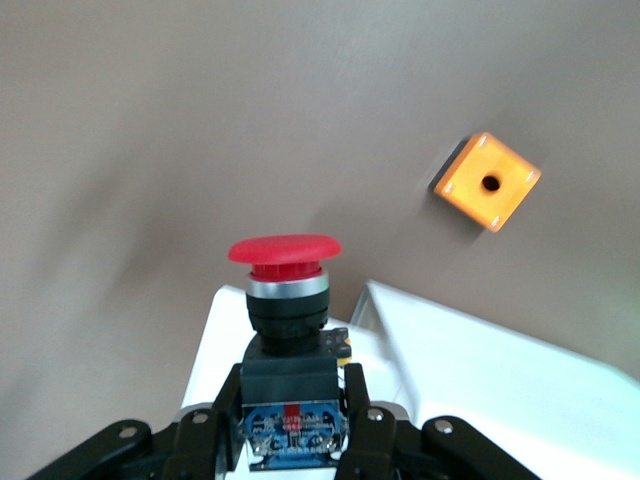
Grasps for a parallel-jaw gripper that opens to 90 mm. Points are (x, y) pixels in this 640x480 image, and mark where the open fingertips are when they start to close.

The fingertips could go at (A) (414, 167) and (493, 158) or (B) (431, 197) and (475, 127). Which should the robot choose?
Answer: B

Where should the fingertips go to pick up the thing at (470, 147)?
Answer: [[436, 201], [477, 129]]

